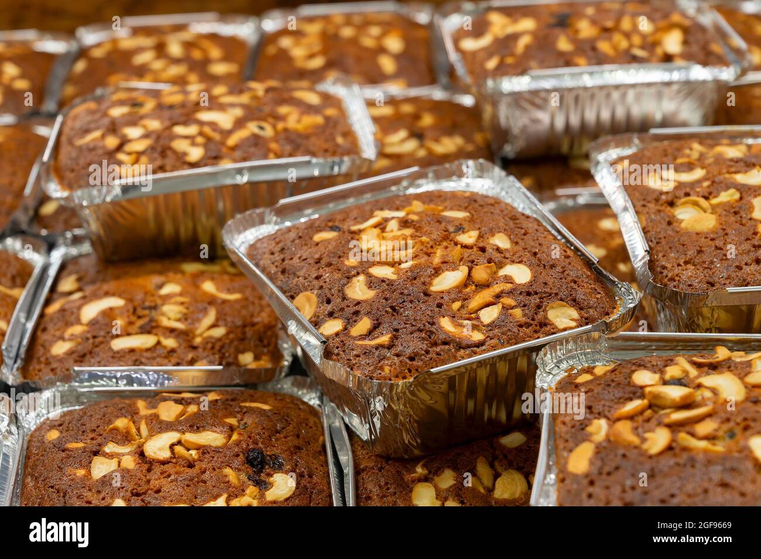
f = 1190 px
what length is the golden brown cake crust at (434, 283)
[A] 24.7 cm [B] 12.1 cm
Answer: [B] 12.1 cm
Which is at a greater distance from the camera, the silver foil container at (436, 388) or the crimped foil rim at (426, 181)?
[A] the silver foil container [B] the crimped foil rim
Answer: [B] the crimped foil rim
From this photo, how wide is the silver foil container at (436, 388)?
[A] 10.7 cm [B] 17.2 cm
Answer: [A] 10.7 cm
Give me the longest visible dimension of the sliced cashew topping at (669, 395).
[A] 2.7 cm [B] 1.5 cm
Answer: [B] 1.5 cm
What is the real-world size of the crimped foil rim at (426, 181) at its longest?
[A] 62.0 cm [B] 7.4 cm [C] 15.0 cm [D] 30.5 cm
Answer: [C] 15.0 cm
